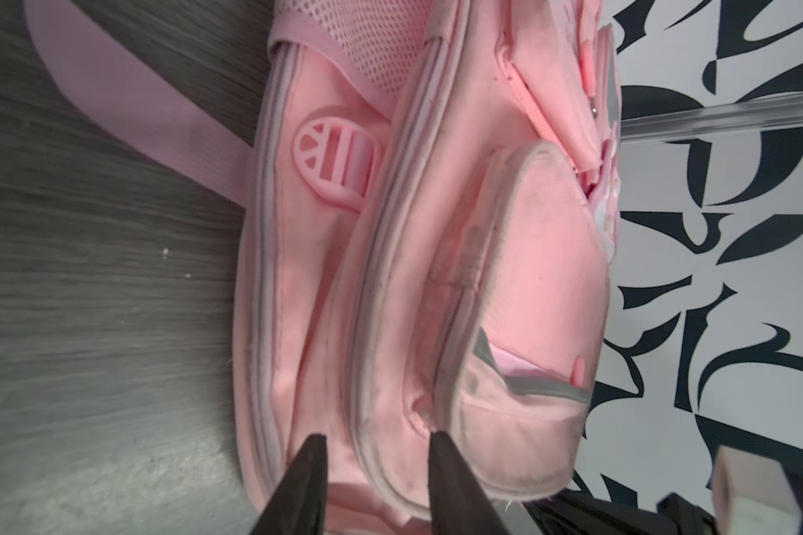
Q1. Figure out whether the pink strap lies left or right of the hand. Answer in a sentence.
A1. For alignment with the pink strap, the direction of travel is left.

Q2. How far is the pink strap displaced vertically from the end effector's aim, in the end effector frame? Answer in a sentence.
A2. In the eye-in-hand camera, the up/down gap between the gripper's aim and the pink strap is 8.9 cm up.

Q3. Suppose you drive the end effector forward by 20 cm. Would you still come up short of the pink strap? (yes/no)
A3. No

